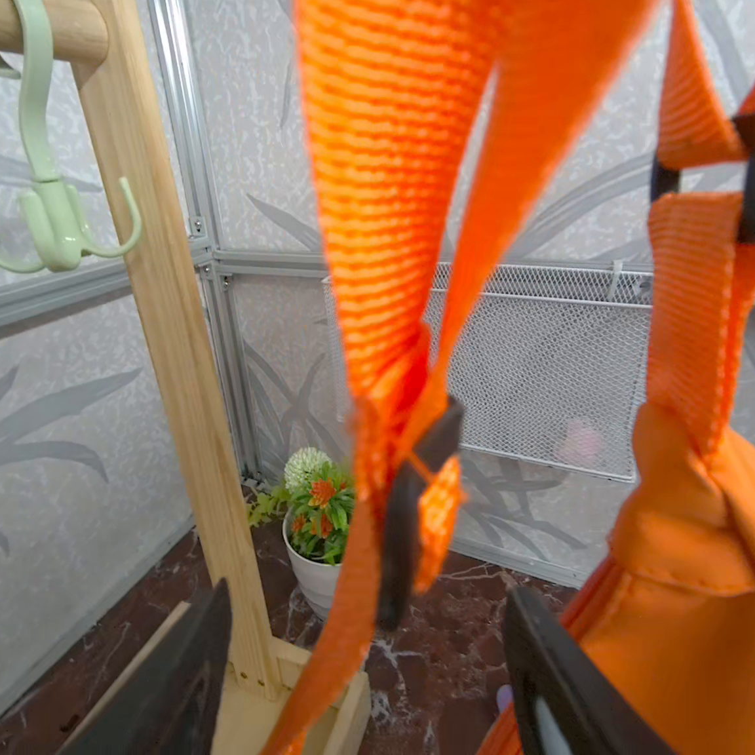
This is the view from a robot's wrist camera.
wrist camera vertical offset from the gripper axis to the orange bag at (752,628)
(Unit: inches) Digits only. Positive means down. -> 0.9
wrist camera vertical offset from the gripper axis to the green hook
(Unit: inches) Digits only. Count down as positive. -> -2.1
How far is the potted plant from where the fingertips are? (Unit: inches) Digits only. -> 14.9
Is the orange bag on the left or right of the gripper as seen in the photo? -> right
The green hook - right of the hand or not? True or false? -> False
